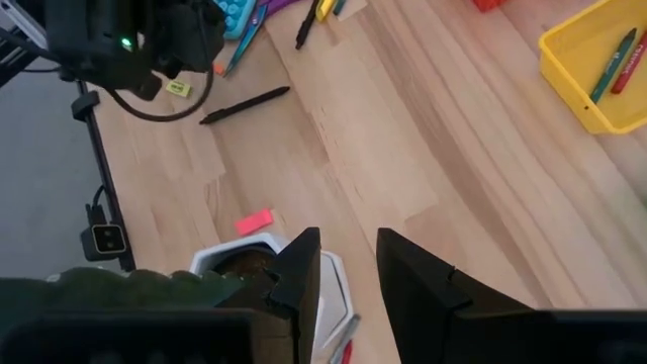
If someone looks at this photo as it is, which side, right or left, should they search for the red crayon at pixel x=634, y=60?
right
Trading the positions of the black pen at pixel x=306, y=24 and the red crayon at pixel x=634, y=60, which of them, the red crayon at pixel x=634, y=60 or the black pen at pixel x=306, y=24, moves to the left?
the red crayon
